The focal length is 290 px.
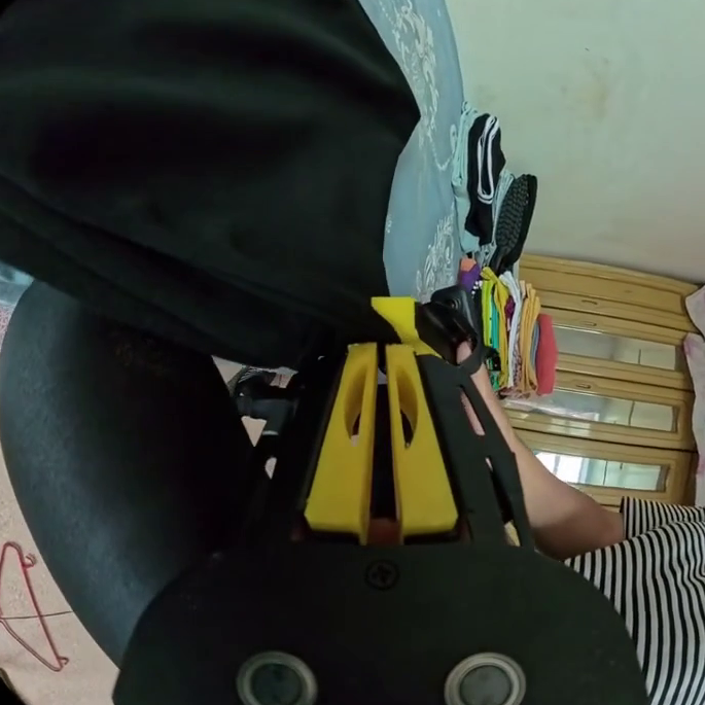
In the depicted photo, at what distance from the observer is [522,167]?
1298 millimetres

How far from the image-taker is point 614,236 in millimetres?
1449

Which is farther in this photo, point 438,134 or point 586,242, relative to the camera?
point 586,242

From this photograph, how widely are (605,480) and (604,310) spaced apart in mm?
1413

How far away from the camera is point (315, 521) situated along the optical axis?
0.201ft

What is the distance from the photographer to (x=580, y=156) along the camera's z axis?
1032mm

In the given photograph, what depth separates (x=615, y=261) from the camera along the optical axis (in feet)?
5.544

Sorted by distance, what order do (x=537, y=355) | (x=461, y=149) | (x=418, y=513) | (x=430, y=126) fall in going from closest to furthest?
(x=418, y=513)
(x=430, y=126)
(x=461, y=149)
(x=537, y=355)

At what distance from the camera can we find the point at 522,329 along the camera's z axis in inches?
41.87

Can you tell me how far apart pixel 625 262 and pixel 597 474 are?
179.1cm

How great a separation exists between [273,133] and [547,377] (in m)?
1.808

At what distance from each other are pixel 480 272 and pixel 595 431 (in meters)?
1.779

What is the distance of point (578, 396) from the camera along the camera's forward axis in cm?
183.9

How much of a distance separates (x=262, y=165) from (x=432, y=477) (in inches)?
8.28

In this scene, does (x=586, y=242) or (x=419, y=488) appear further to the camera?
(x=586, y=242)

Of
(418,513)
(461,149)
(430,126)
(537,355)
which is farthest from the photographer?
(537,355)

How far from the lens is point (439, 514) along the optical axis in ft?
0.200

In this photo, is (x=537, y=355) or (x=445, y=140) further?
(x=537, y=355)

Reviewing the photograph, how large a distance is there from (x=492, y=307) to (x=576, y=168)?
3.544 ft

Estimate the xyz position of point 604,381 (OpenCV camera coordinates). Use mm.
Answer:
(1968, 219, 1720)

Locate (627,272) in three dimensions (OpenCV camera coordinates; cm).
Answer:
(223.9, -69.0, 164.6)

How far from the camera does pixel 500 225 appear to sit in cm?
126.0

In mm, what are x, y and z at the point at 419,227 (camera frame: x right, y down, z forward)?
(150, -289, 623)
